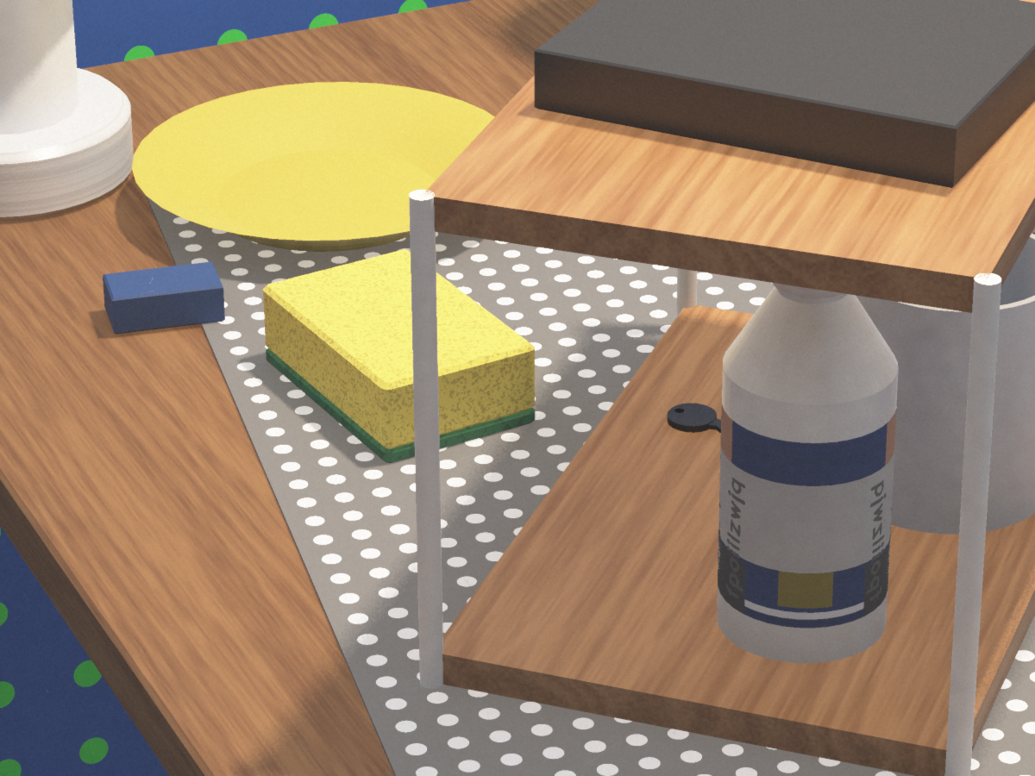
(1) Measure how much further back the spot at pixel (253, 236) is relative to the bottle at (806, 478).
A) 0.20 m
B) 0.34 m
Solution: B
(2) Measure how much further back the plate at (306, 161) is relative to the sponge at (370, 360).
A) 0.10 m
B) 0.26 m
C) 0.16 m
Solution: B
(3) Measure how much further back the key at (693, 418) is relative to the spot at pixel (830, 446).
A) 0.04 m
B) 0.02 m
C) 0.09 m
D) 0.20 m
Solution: D
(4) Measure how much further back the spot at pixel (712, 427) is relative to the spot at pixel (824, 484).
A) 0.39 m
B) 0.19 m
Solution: B
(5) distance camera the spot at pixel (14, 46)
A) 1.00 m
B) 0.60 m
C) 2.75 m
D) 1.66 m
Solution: D
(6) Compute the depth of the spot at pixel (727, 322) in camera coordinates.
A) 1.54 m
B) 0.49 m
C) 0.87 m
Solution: A
